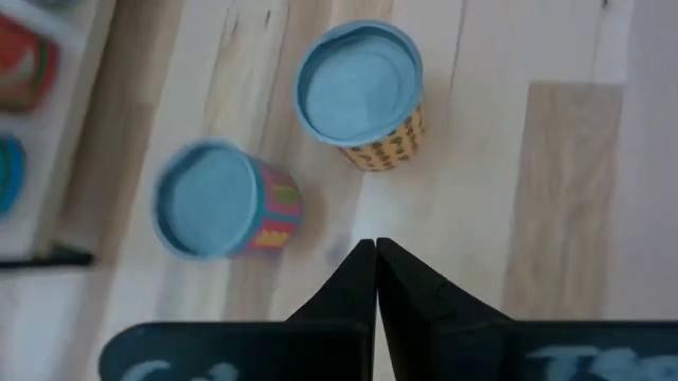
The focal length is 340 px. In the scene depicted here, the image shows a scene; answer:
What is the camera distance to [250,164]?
176mm

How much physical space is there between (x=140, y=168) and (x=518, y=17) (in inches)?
11.13

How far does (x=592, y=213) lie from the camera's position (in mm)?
177

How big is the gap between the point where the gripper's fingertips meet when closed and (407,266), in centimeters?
2.7

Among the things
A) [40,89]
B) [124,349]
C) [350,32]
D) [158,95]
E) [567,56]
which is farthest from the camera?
[158,95]

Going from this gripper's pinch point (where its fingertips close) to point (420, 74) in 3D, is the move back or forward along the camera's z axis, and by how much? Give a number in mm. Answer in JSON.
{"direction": "forward", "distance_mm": 45}

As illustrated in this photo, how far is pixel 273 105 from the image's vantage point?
0.791 feet

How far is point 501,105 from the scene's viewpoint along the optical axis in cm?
19.9

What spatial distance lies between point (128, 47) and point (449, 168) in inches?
11.14

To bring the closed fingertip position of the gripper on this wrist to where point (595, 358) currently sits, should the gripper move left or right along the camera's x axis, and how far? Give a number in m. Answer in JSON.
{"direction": "right", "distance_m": 0.017}

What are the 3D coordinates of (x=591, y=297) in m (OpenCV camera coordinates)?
(0.126, 0.052, 0.171)

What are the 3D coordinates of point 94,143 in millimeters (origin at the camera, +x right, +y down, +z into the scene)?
(-205, -42, 282)

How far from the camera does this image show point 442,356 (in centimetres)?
5.4

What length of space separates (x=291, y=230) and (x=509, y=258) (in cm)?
12.5

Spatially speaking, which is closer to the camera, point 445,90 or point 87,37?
point 445,90

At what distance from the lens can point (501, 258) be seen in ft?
0.609

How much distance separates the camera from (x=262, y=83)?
0.247m

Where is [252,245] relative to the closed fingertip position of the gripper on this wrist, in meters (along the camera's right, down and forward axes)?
(-0.058, 0.008, 0.073)

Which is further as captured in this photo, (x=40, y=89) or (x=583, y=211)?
(x=40, y=89)

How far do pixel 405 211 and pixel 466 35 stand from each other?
11.6 cm

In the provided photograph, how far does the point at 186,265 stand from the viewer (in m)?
0.239

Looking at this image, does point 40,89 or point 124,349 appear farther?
point 40,89

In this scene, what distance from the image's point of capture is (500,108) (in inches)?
7.82

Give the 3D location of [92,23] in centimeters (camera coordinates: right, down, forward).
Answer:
(-17.6, -12.0, 24.0)

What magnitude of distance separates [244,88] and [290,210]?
0.106m

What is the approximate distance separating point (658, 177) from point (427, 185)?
0.374ft

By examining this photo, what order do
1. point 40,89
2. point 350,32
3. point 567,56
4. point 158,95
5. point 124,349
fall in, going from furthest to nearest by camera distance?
point 158,95
point 40,89
point 567,56
point 350,32
point 124,349
